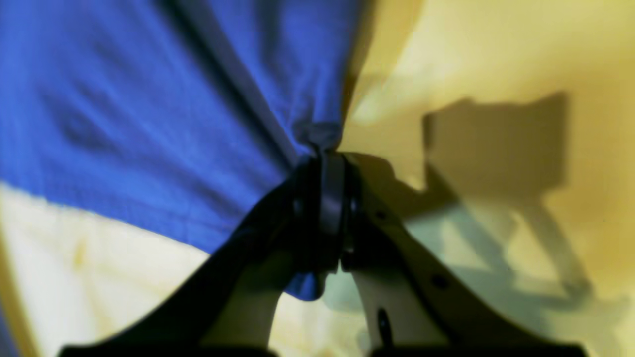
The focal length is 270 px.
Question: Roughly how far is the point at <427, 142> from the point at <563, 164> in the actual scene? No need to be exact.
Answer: 47 millimeters

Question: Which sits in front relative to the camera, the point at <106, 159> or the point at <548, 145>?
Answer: The point at <548, 145>

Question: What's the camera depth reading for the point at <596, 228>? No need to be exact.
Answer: 95 millimeters

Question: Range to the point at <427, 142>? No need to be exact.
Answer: 111 millimeters

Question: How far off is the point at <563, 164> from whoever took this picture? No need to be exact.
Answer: 95 millimeters

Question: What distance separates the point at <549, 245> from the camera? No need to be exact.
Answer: 102 millimeters

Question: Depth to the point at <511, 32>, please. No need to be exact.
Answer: 93 millimeters

